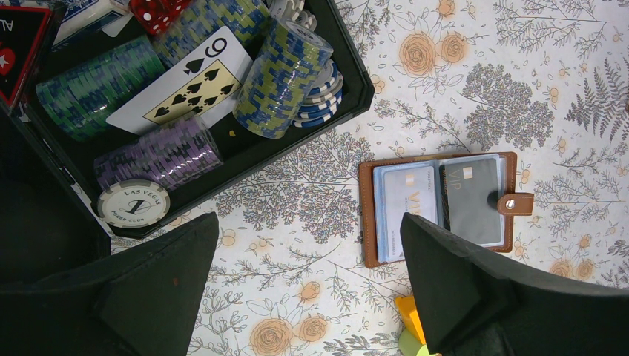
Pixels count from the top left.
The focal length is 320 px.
### Is the spot at [356, 165] or is the spot at [488, 339] the farther one from the camera? Answer in a sentence.
Seen from the camera, of the spot at [356, 165] and the spot at [488, 339] the further one is the spot at [356, 165].

### Tell me the distance from the camera to the spot at [254, 65]. Answer in a sentence.
Along the camera's viewing axis, the spot at [254, 65] is 19.5 cm out.

### which of the spot at [565, 165] and the spot at [396, 199] does the camera see from farther away
Answer in a sentence.
Given the spot at [565, 165] and the spot at [396, 199], the farther one from the lens is the spot at [565, 165].

### 20 cm — is the spot at [568, 222] closer than that to the camera? Reply YES or NO.
NO

### What's the straight distance from the spot at [521, 327] over to the spot at [568, 222]? Answer in a sentence.
The 3D distance between the spot at [521, 327] and the spot at [568, 222] comes to 41.9 cm.

### How far off is the spot at [521, 327] from whoever took this picture? Answer in a sentence.
The distance between the lens and the spot at [521, 327] is 6.4 cm.

### distance the spot at [565, 165] and the spot at [396, 199]
Answer in a sentence.
The estimated distance from the spot at [396, 199] to the spot at [565, 165] is 22.8 cm.

